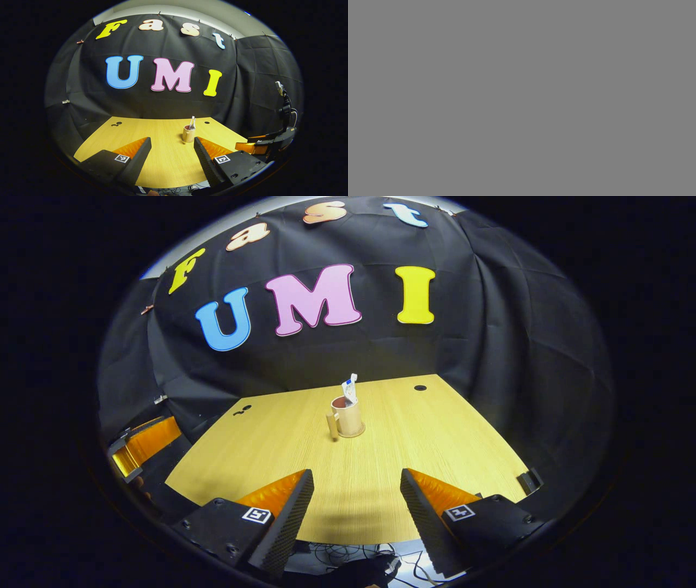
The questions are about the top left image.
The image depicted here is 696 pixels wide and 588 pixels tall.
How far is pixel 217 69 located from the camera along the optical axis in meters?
0.749

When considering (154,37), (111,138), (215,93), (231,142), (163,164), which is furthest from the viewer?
(215,93)

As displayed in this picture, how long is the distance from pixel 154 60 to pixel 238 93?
0.944m

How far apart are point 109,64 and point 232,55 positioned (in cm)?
128.3

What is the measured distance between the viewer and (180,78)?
71.7cm

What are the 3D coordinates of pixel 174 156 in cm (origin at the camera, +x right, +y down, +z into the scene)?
(0.4, 32.5, 35.0)

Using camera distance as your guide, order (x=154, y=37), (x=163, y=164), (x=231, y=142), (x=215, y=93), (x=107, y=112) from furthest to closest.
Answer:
(x=215, y=93)
(x=107, y=112)
(x=154, y=37)
(x=231, y=142)
(x=163, y=164)

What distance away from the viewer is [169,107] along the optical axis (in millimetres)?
788

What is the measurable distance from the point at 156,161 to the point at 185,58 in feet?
2.775

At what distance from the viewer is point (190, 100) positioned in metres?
0.807

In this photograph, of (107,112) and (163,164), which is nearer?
(163,164)

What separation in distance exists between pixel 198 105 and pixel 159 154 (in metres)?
0.629

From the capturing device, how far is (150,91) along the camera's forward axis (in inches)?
27.61

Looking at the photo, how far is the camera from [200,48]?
653 millimetres

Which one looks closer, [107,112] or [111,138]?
[111,138]

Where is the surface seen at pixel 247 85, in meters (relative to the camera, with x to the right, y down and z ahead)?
(0.786, -0.174, 0.663)

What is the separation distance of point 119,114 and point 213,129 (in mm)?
877

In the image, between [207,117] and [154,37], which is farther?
[207,117]

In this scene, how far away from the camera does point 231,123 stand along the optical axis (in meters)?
0.869

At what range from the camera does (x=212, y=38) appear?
2.043 feet

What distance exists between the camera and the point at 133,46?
0.536 m

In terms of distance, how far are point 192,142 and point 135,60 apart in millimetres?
801

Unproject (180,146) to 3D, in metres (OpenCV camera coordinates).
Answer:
(0.043, 0.312, 0.444)
